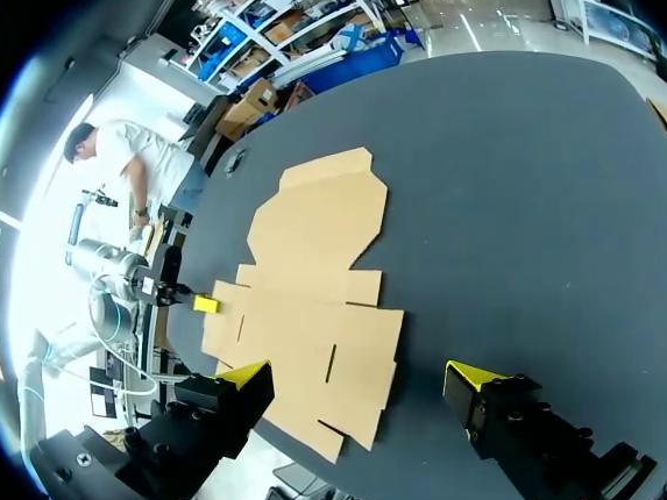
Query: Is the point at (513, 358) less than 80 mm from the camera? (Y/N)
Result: N
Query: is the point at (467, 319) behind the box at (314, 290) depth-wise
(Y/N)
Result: N
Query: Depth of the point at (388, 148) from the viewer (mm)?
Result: 314
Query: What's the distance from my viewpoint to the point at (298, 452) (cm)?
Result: 23.0
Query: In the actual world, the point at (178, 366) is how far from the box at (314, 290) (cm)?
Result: 211.1
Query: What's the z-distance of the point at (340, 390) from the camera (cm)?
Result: 22.8
